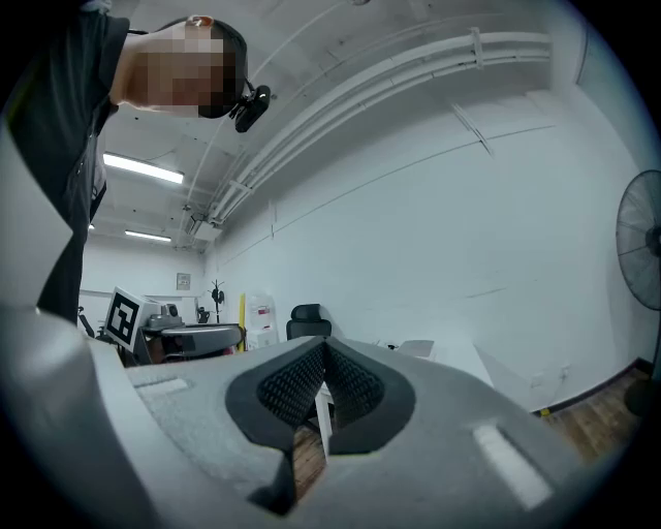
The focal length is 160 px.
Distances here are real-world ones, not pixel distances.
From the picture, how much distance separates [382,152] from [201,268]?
6.605 m

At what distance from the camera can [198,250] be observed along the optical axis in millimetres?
4945

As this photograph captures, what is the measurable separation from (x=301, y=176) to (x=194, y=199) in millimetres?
2644

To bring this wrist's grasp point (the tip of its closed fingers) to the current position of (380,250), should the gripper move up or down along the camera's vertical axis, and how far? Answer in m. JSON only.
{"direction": "up", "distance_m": 0.158}

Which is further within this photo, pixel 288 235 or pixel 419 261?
pixel 288 235

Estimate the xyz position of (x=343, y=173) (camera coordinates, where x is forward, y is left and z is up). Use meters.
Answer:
(1.588, -0.175, 1.001)

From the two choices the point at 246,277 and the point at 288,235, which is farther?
the point at 246,277

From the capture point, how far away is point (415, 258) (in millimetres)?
1078

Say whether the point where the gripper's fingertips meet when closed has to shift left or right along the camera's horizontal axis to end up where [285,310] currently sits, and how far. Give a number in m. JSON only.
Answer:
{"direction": "left", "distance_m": 0.529}

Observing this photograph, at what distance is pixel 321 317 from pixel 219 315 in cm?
325.6

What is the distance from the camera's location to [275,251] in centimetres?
216.2

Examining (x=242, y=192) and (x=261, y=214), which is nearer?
(x=242, y=192)

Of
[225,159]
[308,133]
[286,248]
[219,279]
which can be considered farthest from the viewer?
[219,279]

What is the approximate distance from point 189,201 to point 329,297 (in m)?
3.664

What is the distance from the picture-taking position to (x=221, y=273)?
11.651 feet

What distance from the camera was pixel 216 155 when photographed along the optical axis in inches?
83.10

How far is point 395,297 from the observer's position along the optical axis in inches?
44.83

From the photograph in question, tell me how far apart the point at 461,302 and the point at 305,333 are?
1.389 meters

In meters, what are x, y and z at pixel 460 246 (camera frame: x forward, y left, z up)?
(0.889, -0.918, 0.116)

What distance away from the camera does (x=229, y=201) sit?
238.8cm

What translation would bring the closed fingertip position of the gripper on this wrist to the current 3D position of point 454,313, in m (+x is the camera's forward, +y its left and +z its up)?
(0.753, -0.870, -0.289)

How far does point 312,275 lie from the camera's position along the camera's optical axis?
1.686 metres

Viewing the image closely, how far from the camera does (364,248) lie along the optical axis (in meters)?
1.351

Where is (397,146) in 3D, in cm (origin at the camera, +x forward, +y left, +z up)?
(123.0, -67.3, 113.4)

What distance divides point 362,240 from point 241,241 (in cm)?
264.5

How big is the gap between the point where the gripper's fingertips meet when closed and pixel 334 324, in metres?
1.445

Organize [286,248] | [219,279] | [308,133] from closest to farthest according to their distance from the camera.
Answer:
[308,133]
[286,248]
[219,279]
